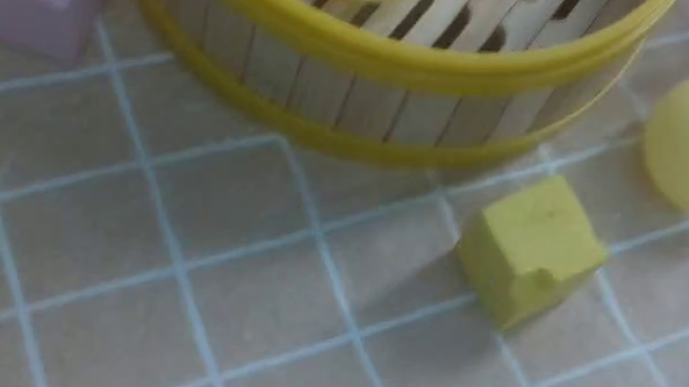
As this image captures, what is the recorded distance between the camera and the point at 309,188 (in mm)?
372

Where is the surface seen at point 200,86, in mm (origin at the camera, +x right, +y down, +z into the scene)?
(-51, -38, 380)

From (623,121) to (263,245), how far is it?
0.160 meters

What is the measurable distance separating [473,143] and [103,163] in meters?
0.127

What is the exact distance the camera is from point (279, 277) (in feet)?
1.161

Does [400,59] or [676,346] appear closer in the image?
[400,59]

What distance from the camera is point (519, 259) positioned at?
1.108ft

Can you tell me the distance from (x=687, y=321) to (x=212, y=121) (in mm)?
190

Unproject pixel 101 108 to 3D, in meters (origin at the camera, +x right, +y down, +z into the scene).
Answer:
(-0.082, -0.029, 0.367)

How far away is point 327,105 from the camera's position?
0.354 meters

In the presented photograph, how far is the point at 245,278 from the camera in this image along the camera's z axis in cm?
35.1

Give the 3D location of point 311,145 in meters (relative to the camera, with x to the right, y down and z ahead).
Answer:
(-0.011, -0.017, 0.377)

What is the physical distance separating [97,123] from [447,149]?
12.1cm

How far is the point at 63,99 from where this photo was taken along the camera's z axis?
0.366 meters

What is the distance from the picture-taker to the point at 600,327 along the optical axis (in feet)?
1.225

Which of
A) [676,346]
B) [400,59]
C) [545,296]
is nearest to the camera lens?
[400,59]

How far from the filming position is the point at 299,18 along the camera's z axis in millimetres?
322

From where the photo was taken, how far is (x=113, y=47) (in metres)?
0.379

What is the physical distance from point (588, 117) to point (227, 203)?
152 mm

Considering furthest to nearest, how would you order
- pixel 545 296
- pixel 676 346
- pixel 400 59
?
pixel 676 346 > pixel 545 296 > pixel 400 59

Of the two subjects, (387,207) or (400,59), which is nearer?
(400,59)

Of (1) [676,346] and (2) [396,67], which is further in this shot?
(1) [676,346]

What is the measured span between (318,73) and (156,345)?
3.93 inches
